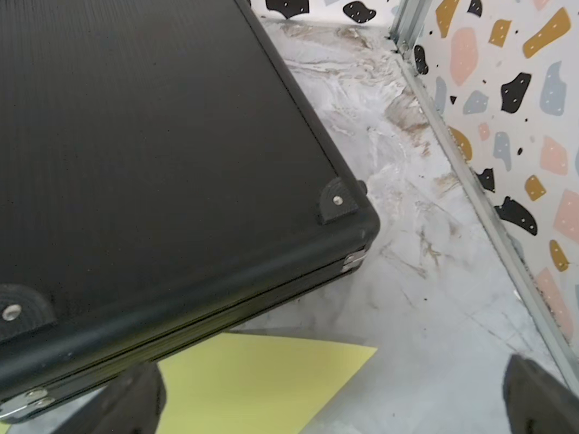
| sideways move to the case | 9.9 centimeters to the left |
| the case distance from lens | 19.8 centimeters |
